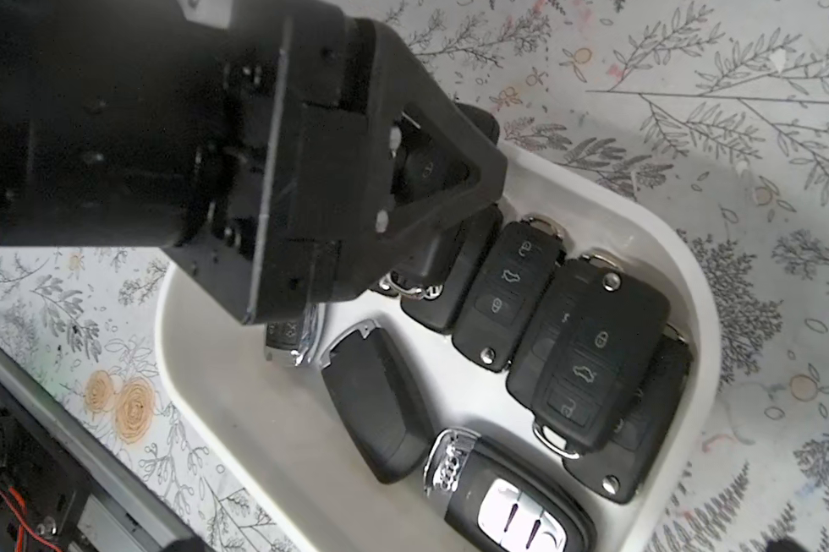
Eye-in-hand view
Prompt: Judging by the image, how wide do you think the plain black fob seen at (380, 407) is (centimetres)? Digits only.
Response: 4

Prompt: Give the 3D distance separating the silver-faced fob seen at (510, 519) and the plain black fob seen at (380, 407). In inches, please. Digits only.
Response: 3

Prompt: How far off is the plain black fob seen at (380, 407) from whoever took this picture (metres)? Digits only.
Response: 0.27

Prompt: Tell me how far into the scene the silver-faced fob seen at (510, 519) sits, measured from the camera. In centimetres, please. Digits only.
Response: 24

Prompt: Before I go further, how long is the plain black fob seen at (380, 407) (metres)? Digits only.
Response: 0.07

